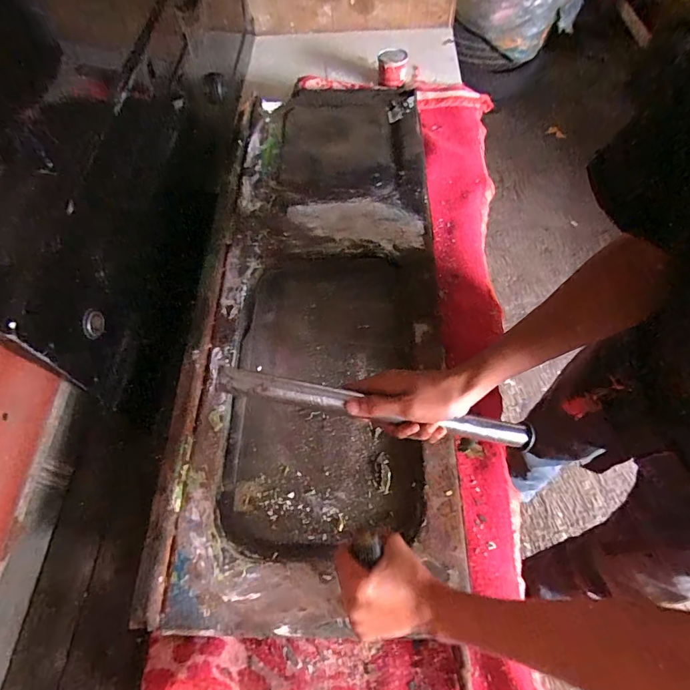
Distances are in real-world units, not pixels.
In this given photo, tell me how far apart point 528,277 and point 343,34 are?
99.4cm

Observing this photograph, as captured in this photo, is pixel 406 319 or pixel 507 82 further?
pixel 507 82

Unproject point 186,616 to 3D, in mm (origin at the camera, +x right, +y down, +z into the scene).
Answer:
(-178, 305, 477)

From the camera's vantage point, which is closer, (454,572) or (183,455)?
(454,572)

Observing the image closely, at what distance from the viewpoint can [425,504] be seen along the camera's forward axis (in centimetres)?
53.4

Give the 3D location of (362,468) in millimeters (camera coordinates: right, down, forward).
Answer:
(23, 166, 572)

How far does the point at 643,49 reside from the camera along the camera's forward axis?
1.942 m

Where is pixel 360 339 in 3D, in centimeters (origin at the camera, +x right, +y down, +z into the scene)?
(2.3, -0.8, 65.6)

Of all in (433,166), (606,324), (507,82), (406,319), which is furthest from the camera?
(507,82)

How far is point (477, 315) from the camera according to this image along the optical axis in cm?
74.1

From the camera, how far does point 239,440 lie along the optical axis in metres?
0.578

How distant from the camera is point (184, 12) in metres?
0.857

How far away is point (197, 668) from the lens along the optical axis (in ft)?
1.596

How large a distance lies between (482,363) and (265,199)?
55.0 cm

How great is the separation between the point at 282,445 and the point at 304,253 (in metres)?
0.323

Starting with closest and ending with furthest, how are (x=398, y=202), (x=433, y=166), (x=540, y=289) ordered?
1. (x=398, y=202)
2. (x=433, y=166)
3. (x=540, y=289)

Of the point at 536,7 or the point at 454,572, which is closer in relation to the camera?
the point at 454,572

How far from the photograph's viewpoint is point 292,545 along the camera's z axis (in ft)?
1.724

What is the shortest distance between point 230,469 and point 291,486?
8.4cm

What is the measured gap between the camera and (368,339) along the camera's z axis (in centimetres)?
65.4

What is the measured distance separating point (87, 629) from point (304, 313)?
515mm

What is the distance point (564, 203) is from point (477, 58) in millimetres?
674

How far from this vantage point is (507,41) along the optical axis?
1.653m
